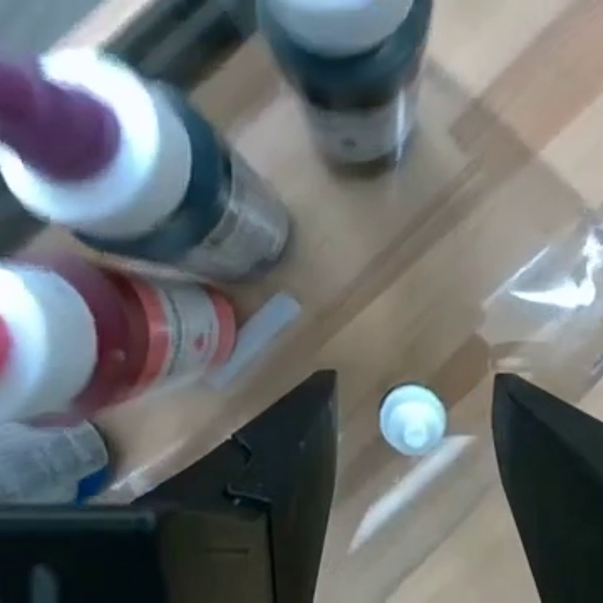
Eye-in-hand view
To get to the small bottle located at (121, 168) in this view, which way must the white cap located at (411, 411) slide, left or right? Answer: Left
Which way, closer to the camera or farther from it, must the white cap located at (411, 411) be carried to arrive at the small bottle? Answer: Closer
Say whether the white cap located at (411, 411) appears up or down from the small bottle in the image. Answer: Down
